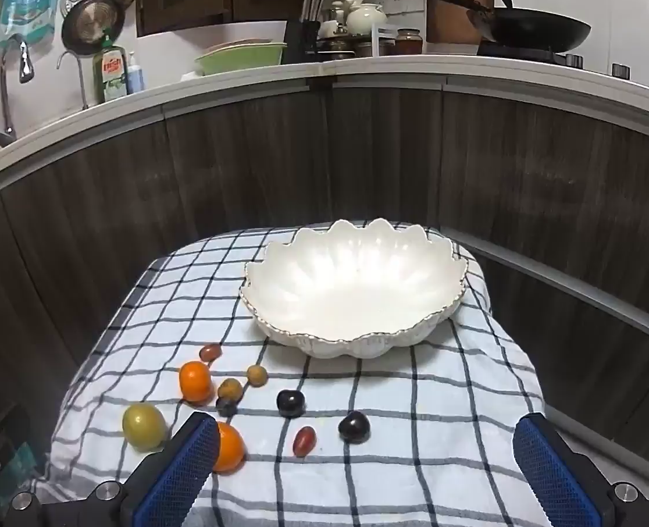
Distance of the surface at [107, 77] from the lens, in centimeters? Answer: About 87 cm from the camera.
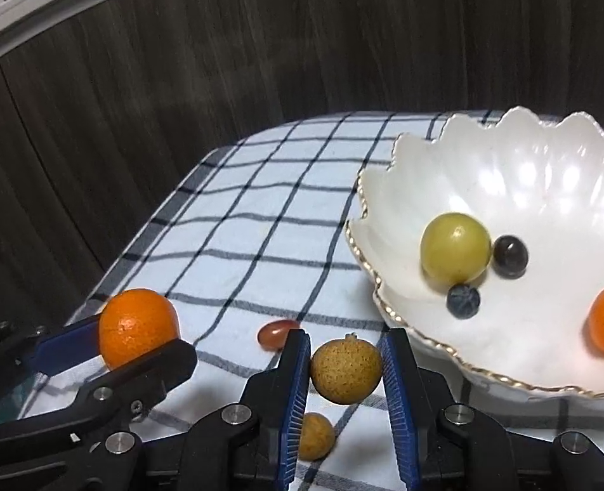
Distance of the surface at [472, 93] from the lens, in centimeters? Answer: About 75 cm from the camera.
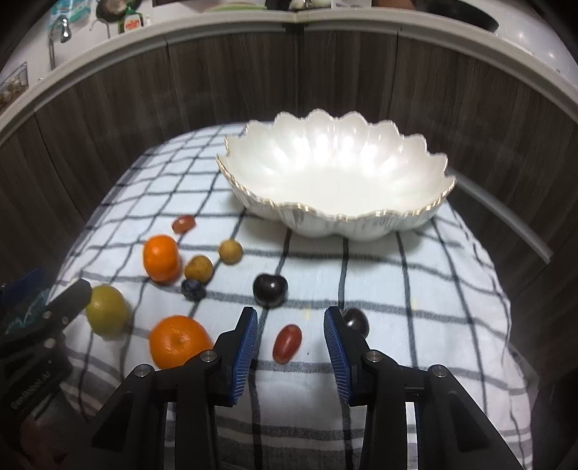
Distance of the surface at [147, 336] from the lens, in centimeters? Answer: About 15 cm from the camera.
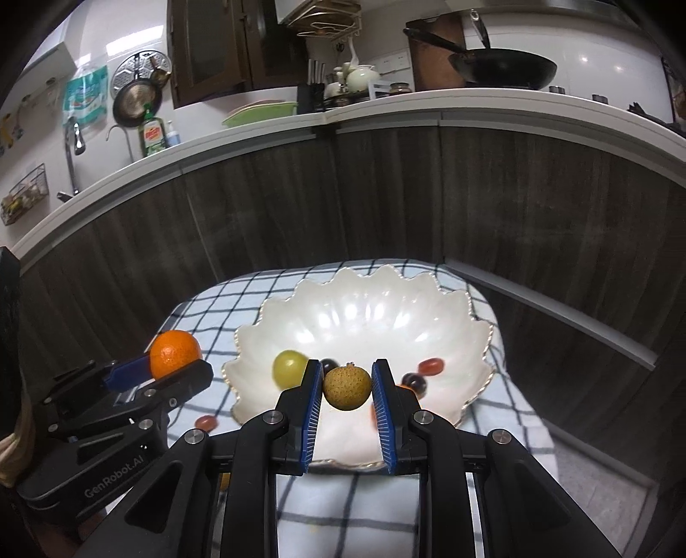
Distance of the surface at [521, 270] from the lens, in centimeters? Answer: About 45 cm from the camera.
